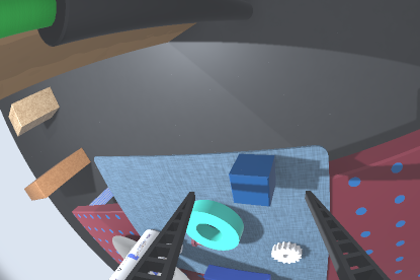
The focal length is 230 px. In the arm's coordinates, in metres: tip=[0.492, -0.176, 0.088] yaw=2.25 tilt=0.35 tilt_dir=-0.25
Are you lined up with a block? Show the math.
Block: at (253, 179)
Where the gripper would land: (253, 190)
Gap right in the picture ≈ 0.000 m
Gap up in the picture ≈ 0.011 m
Picture right, in the arm's axes = (cos(yaw), sin(yaw)) = (cos(2.25), sin(2.25)) = (-0.628, 0.778)
Picture up, in the arm's axes = (-sin(yaw), cos(yaw)) = (-0.778, -0.628)
Move = gap right · picture right + gap up · picture up = 0.000 · (-0.628, 0.778) + 0.011 · (-0.778, -0.628) = (-0.009, -0.007) m
Goal = tip + move = (0.492, -0.176) + (-0.009, -0.007) = (0.483, -0.183) m
Length of the move = √((-0.009)² + (-0.007)²) = 0.011 m
Lined up (within 0.02 m)? 0.011 < 0.02, so yes
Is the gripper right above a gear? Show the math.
Gear: at (287, 252)
Where the gripper would land: (253, 190)
Gap right in the picture ≈ 0.040 m
Gap up in the picture ≈ -0.112 m
Picture right, in the arm's axes = (cos(yaw), sin(yaw)) = (cos(2.25), sin(2.25)) = (-0.628, 0.778)
Picture up, in the arm's axes = (-sin(yaw), cos(yaw)) = (-0.778, -0.628)
Move = gap right · picture right + gap up · picture up = 0.040 · (-0.628, 0.778) + (-0.112) · (-0.778, -0.628) = (0.062, 0.101) m
Goal = tip + move = (0.492, -0.176) + (0.062, 0.101) = (0.554, -0.075) m
Length of the move = √(0.062² + 0.101²) = 0.119 m
Lined up (within 0.02 m)? 0.119 ≥ 0.02, so no
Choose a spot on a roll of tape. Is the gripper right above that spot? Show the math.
Roll of tape: at (218, 219)
Where the gripper would land: (253, 190)
Gap right in the picture ≈ -0.035 m
Gap up in the picture ≈ -0.063 m
Picture right, in the arm's axes = (cos(yaw), sin(yaw)) = (cos(2.25), sin(2.25)) = (-0.628, 0.778)
Picture up, in the arm's axes = (-sin(yaw), cos(yaw)) = (-0.778, -0.628)
Move = gap right · picture right + gap up · picture up = -0.035 · (-0.628, 0.778) + (-0.063) · (-0.778, -0.628) = (0.071, 0.012) m
Goal = tip + move = (0.492, -0.176) + (0.071, 0.012) = (0.563, -0.164) m
Length of the move = √(0.071² + 0.012²) = 0.072 m
Lined up (within 0.02 m)? 0.072 ≥ 0.02, so no
